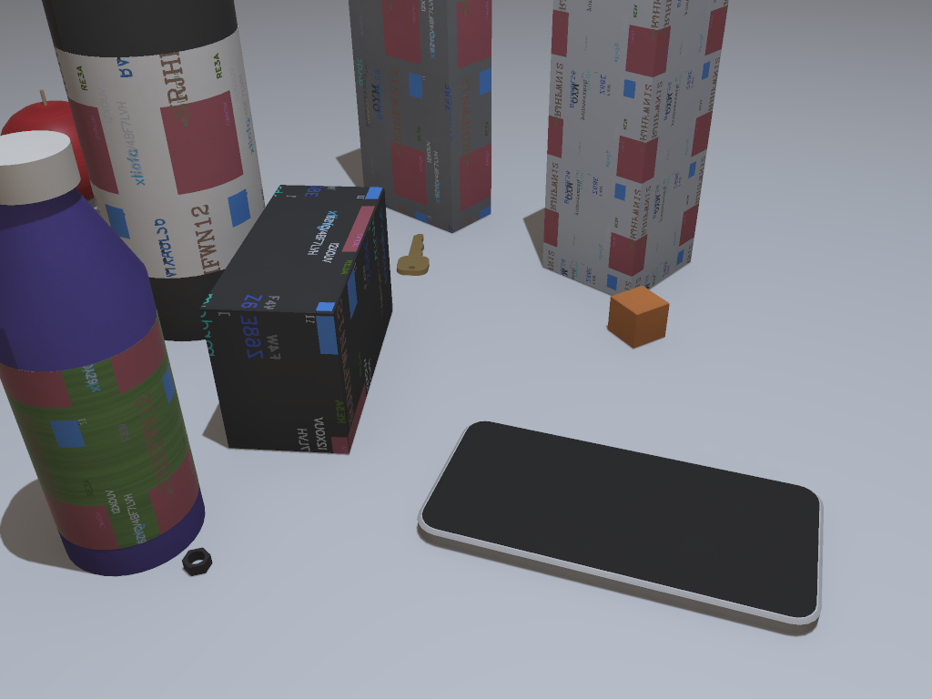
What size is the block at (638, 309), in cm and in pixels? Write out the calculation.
Physical span ≈ 3.5 cm
Edge pixels: (635, 347), (641, 285)
Span in pixels = √((641 − 635)² + (347 − 285)²) = 62 px
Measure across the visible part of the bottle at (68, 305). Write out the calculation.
Physical span ≈ 17.1 cm
Edge pixels: (26, 131), (134, 573)
Span in pixels = √((134 − 26)² + (573 − 131)²) = 455 px
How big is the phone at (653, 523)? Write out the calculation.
Physical span ≈ 15.7 cm
Edge pixels: (442, 471), (821, 566)
Span in pixels = √((821 − 442)² + (566 − 471)²) = 391 px
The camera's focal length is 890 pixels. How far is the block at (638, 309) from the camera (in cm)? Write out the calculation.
Distance from the camera = focal length × physical span / span in pixels = 890 × 3.5 / 62 = 50.2 cm
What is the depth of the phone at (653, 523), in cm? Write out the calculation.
Distance from the camera = focal length × physical span / span in pixels = 890 × 15.7 / 391 = 35.7 cm
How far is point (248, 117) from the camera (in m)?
0.461
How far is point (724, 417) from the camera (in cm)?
42.8
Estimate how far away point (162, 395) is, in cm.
32.8
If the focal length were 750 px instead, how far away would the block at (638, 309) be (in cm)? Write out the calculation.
Distance from the camera = focal length × physical span / span in pixels = 750 × 3.5 / 62 = 42.3 cm
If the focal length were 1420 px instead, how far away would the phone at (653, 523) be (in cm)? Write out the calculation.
Distance from the camera = focal length × physical span / span in pixels = 1420 × 15.7 / 391 = 57.0 cm
